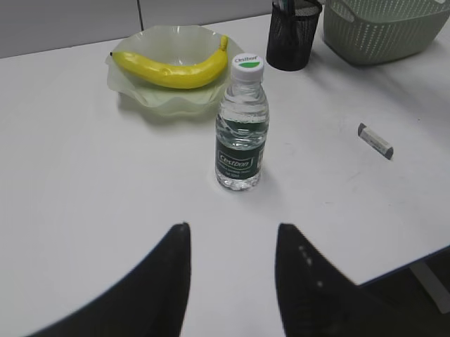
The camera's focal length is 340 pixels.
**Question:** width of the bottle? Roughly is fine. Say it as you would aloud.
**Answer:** Six centimetres

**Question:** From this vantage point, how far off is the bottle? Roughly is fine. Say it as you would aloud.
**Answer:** Thirty-six centimetres

